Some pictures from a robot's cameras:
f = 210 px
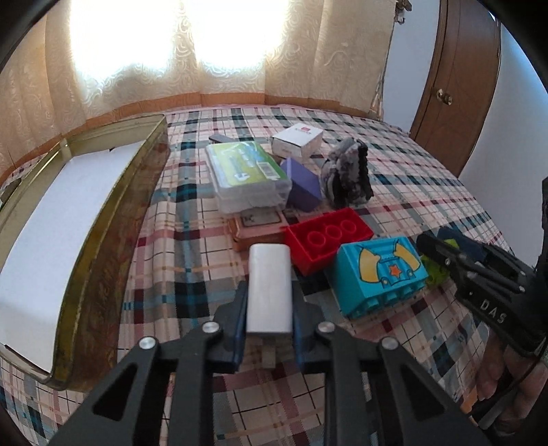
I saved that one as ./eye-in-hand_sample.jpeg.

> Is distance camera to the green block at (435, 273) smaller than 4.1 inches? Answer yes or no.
no
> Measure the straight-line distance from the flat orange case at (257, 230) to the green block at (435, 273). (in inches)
approx. 6.0 inches
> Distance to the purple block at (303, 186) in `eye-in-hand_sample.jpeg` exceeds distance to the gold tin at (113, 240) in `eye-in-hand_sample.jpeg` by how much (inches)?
approx. 2.3 inches
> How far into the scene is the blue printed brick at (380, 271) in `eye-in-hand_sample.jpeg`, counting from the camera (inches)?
approx. 4.5 inches
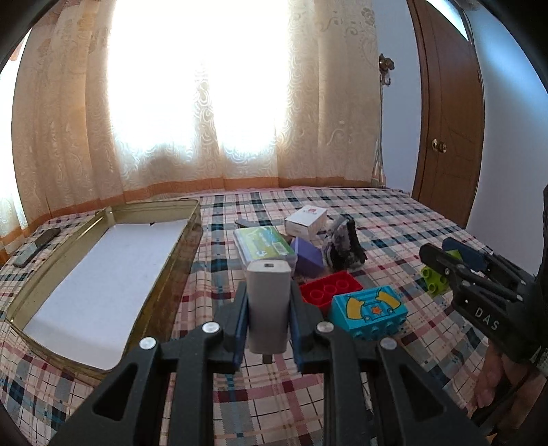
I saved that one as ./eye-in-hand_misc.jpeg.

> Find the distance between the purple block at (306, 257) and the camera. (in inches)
approx. 9.0 inches
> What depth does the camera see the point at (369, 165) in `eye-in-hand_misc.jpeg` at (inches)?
approx. 23.0 inches
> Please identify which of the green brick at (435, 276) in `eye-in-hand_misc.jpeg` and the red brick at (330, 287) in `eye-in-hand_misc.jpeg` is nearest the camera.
the green brick
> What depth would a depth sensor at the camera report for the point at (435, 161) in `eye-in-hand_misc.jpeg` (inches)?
approx. 27.8 inches
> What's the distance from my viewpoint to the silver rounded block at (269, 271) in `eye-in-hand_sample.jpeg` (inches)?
approx. 4.0 inches
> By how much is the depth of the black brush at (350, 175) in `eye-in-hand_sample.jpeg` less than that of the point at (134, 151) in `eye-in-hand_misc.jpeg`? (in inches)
9.3 inches
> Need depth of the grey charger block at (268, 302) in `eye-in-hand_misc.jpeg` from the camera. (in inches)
approx. 3.8 inches
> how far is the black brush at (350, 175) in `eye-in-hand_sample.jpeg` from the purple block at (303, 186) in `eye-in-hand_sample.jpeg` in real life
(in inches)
approx. 1.7 inches
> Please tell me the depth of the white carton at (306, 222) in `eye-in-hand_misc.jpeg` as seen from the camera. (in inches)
approx. 12.2 inches
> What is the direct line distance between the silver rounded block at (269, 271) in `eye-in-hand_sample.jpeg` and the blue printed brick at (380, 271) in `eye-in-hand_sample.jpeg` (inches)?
approx. 2.7 inches
